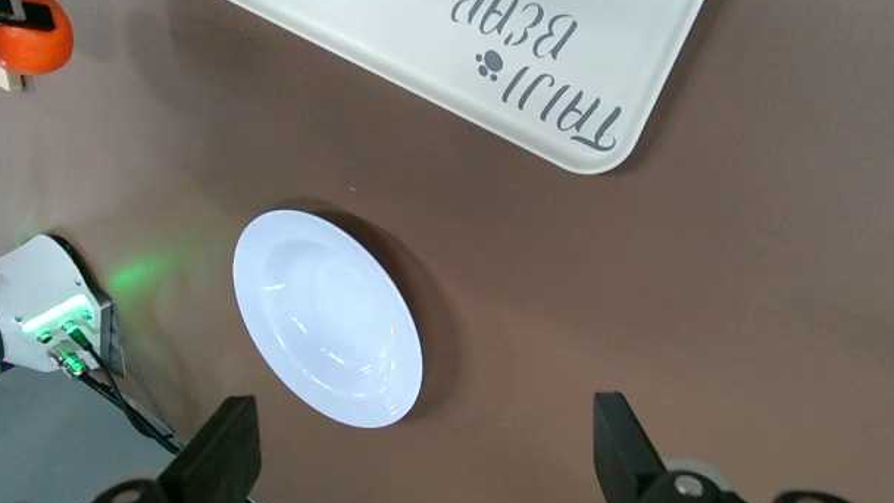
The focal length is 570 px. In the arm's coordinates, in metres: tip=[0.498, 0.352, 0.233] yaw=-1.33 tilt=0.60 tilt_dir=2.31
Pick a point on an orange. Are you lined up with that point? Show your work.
Orange: pixel (25, 52)
Where the gripper would land, going straight down: (641, 166)
Offset right in the picture ≈ -0.431 m
Offset up in the picture ≈ 0.059 m
Picture right, in the arm's axes = (cos(yaw), sin(yaw)) = (cos(-1.33), sin(-1.33)) = (0.238, -0.971)
Picture up, in the arm's axes = (-sin(yaw), cos(yaw)) = (0.971, 0.238)
Move = offset right × picture right + offset up × picture up = -0.431 × (0.238, -0.971) + 0.059 × (0.971, 0.238) = (-0.045, 0.433) m
Target = tip + move = (0.498, 0.352) + (-0.045, 0.433) = (0.453, 0.785) m
Length of the move = √((-0.045)² + 0.433²) = 0.435 m
Lined up (within 0.02 m)? 0.435 ≥ 0.02, so no
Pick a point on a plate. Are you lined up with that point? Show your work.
Plate: pixel (325, 316)
Where the gripper would land, going straight down: (641, 166)
Offset right in the picture ≈ -0.271 m
Offset up in the picture ≈ -0.192 m
Picture right, in the arm's axes = (cos(yaw), sin(yaw)) = (cos(-1.33), sin(-1.33)) = (0.238, -0.971)
Picture up, in the arm's axes = (-sin(yaw), cos(yaw)) = (0.971, 0.238)
Move = offset right × picture right + offset up × picture up = -0.271 × (0.238, -0.971) + (-0.192) × (0.971, 0.238) = (-0.251, 0.217) m
Target = tip + move = (0.498, 0.352) + (-0.251, 0.217) = (0.247, 0.569) m
Length of the move = √((-0.251)² + 0.217²) = 0.332 m
Lined up (within 0.02 m)? 0.332 ≥ 0.02, so no
